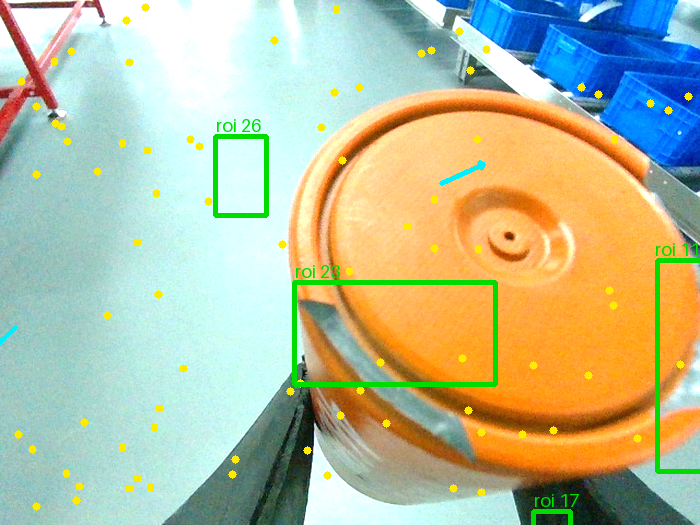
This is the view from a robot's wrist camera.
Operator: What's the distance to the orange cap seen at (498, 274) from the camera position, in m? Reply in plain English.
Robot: The orange cap seen at (498, 274) has a depth from the camera of 0.07 m.
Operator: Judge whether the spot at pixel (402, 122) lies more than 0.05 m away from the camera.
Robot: yes
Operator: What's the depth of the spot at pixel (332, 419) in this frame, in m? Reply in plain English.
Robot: The depth of the spot at pixel (332, 419) is 0.08 m.
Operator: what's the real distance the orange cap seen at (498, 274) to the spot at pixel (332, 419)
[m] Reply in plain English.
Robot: From the orange cap seen at (498, 274) to the spot at pixel (332, 419) it is 0.04 m.
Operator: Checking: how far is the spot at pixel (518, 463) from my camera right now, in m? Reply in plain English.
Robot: Looking through the camera, the spot at pixel (518, 463) is about 0.06 m away.
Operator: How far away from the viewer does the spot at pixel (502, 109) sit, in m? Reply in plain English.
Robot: The photo places the spot at pixel (502, 109) at a depth of 0.07 m.
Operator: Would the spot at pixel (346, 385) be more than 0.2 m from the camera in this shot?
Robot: no
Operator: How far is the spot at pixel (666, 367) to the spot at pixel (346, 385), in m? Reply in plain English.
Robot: In the real scene, the spot at pixel (666, 367) and the spot at pixel (346, 385) are separated by 0.05 m, point to point.
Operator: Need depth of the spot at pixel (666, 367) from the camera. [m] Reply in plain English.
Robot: In this image, the depth of the spot at pixel (666, 367) is roughly 0.06 m.
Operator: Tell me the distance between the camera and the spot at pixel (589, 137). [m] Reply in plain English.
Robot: The spot at pixel (589, 137) sits 0.07 m from the camera.
